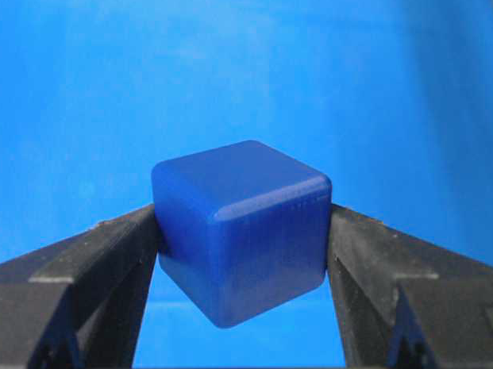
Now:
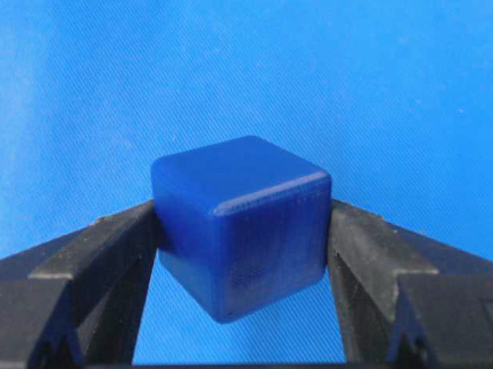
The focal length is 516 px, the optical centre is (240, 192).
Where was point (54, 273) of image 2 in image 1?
on the gripper
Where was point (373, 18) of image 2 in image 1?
[167, 44]
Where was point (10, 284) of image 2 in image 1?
on the gripper
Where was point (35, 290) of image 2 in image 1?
on the gripper
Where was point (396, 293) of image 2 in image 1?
on the gripper
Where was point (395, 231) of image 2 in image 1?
on the gripper
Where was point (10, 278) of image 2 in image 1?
on the gripper
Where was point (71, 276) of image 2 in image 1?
on the gripper
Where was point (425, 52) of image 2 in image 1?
[198, 62]
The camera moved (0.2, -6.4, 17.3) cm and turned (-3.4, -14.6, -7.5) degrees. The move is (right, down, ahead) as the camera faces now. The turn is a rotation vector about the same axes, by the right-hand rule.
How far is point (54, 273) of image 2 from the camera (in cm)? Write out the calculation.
In image 1: it moves with the camera, so can't triangulate
Depth ~ 9.2 cm
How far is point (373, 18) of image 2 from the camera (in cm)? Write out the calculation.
In image 1: (167, 44)
Lens distortion: small
Corrected for the turn = (167, 44) rotated by (3.4, 14.6, 7.5) degrees = (321, 10)
Parallax in x = 321 - 373 = -52 px
Pixels from centre = 321 - 240 = 81 px
Depth = (focal length * move right - pixels from centre * move ahead) / parallax = (516 * 0.2 - 81 * 17.3) / (-52) = (103.2 - 1401.3) / (-52) = -1298.1 / (-52) = 25.0 cm
